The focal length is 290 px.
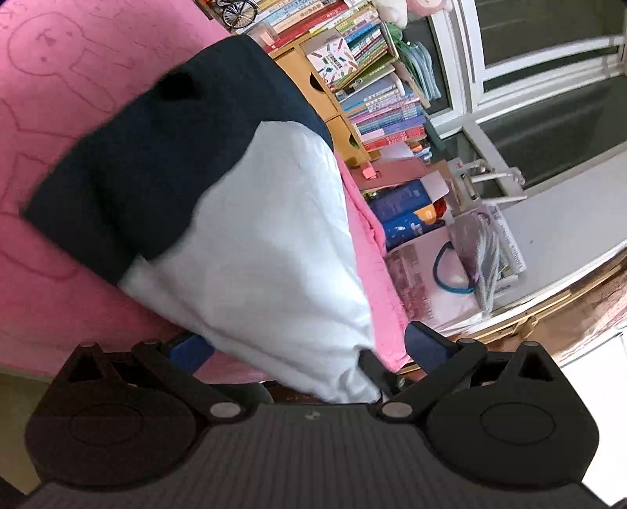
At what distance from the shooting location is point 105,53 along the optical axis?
12.9cm

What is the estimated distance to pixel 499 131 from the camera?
1037 mm

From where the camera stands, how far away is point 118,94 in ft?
0.45

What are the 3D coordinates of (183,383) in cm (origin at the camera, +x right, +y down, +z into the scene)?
(-3.6, 3.6, 7.0)

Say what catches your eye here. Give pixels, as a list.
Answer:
- window (549, 58)

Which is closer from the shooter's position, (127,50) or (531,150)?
(127,50)

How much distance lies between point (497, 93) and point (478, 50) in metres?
0.29

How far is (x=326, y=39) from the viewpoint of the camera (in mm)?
519

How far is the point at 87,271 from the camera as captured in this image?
0.10 m

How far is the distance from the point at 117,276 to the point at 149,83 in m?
0.16

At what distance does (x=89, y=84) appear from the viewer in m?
0.11

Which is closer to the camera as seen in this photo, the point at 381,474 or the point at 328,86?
the point at 381,474

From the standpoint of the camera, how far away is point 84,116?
4.30 inches

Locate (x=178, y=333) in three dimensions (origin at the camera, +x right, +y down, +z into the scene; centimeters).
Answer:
(-6.6, 3.9, 13.1)

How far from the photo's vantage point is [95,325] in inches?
3.56

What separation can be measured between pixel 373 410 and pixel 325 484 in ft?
0.09

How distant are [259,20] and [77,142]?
560 mm

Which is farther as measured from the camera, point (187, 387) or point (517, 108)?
point (517, 108)
